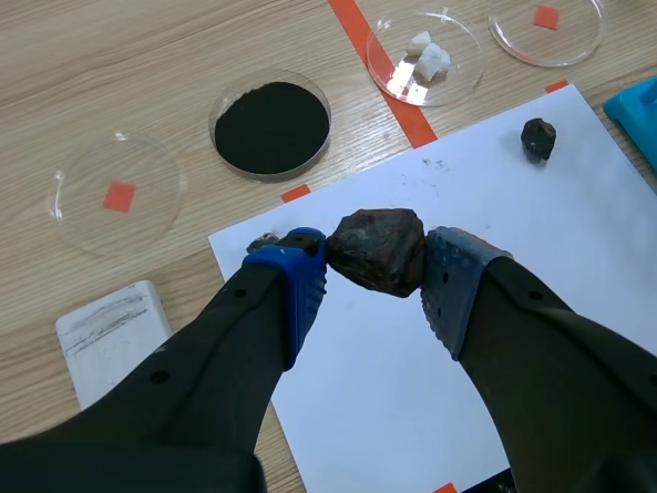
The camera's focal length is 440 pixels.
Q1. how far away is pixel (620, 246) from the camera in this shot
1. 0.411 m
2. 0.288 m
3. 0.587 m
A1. 2

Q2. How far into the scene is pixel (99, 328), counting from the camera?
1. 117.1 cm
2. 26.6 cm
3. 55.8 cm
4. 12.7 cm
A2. 2

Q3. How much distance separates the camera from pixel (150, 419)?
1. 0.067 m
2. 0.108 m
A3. 1

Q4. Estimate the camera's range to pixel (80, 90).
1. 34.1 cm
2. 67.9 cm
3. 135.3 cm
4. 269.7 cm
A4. 1

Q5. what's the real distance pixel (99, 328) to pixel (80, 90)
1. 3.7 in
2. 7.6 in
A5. 2

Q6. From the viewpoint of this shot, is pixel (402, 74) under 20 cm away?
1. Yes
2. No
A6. 2

